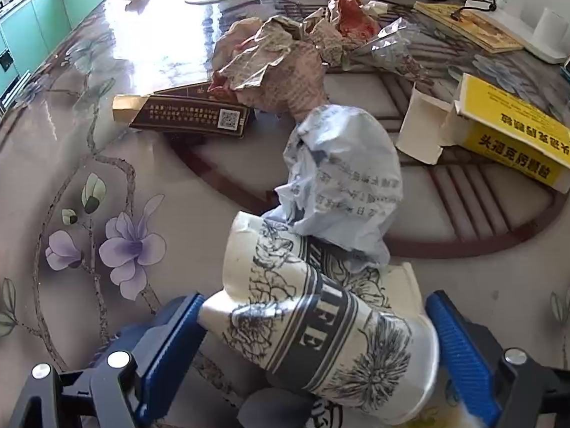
[request] Were the photo printed and hung upside down on a wall, which of the brown crumpled paper wad or the crumpled light-blue paper ball would be seen nearer the ceiling?
(a) the crumpled light-blue paper ball
(b) the brown crumpled paper wad
[reply] (a)
[request] To carry the QR code over to the crumpled light-blue paper ball, should the arm head toward the right side of the frame?
(a) no
(b) yes
[reply] (b)
[request] Would a depth camera at this viewpoint give the crushed paper coffee cup a greater depth reading than the brown crumpled paper wad?
(a) no
(b) yes
[reply] (a)
[request] In a camera coordinate system whose z axis points into the scene, would the QR code sit at a higher z than the crushed paper coffee cup?
(a) no
(b) yes
[reply] (b)
[request] If a card slides sideways across the lens and the QR code is still visible after the crumpled light-blue paper ball is hidden, which side did the card come from, right or left?
(a) left
(b) right
[reply] (b)
[request] If the wrist turned the camera away from the opened yellow box at [520, 138], would it be turning left or right?
(a) left
(b) right
[reply] (a)
